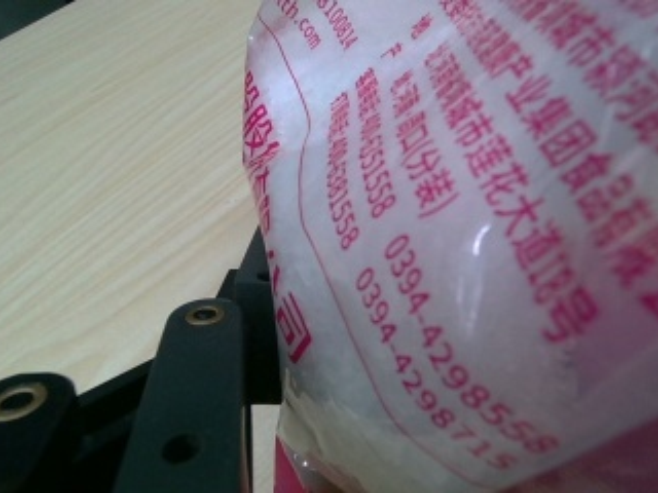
**Find the real distance, not the image one, between pixel (348, 134) and the printed bag at pixel (525, 237). Reply in plain English.**
About 1.4 inches apart.

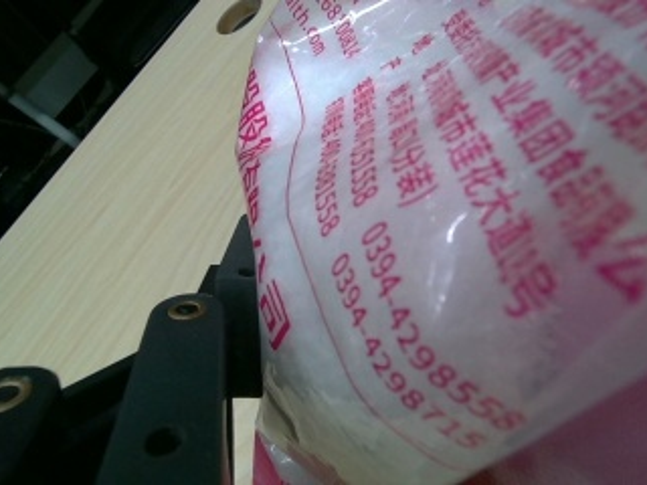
**Find the real distance, not the image one, between the bag at pixel (518, 233) and pixel (524, 21). Reply in plain English.**
About 1.5 inches apart.

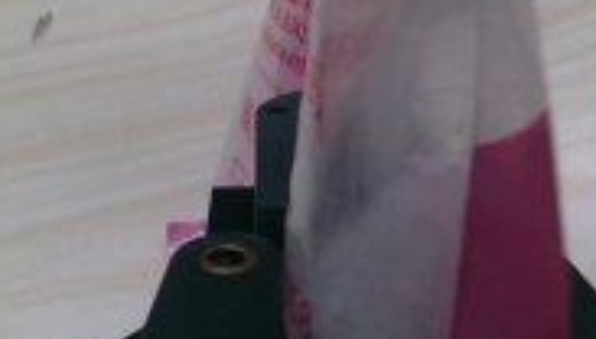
**Find the real distance, not the image one, between the bag at pixel (425, 89) and pixel (135, 236). Reply in plain English.**
About 6.0 inches apart.

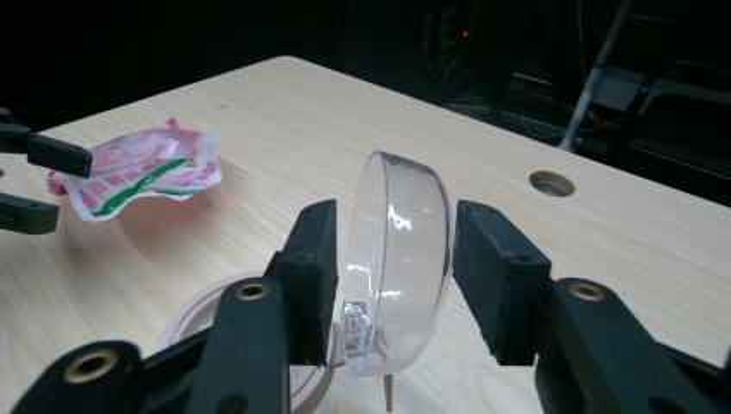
**Find the real distance, not the image one, between pixel (674, 309) and pixel (43, 254). Reply in plain English.**
About 20.8 inches apart.

